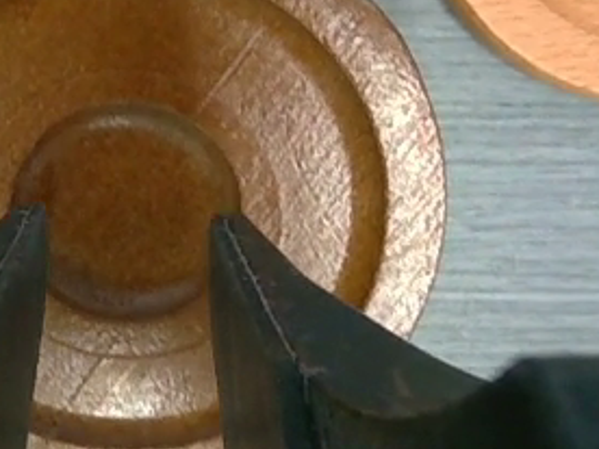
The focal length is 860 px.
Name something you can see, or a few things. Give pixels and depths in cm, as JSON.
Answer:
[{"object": "red-brown coaster", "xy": [335, 105], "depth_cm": 14.5}]

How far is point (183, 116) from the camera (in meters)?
0.14

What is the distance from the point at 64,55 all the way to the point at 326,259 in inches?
2.26

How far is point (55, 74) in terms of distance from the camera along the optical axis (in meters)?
0.14

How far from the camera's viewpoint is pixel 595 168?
0.17 metres

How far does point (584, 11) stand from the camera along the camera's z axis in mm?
152

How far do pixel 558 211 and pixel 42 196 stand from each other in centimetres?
9.6

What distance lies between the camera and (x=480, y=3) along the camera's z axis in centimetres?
14.8

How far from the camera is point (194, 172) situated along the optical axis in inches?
5.74

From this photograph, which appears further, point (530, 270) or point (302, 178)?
point (530, 270)

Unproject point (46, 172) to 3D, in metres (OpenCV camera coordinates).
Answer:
(-0.043, -0.009, 0.142)

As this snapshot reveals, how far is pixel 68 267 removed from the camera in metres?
0.15

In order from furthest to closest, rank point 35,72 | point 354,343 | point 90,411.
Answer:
1. point 90,411
2. point 35,72
3. point 354,343

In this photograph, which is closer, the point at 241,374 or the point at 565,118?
the point at 241,374

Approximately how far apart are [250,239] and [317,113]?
3.2cm

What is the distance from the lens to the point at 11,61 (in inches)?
5.33

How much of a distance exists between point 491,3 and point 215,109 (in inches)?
1.95

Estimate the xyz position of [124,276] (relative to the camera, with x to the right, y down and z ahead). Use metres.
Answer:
(-0.031, 0.009, 0.150)
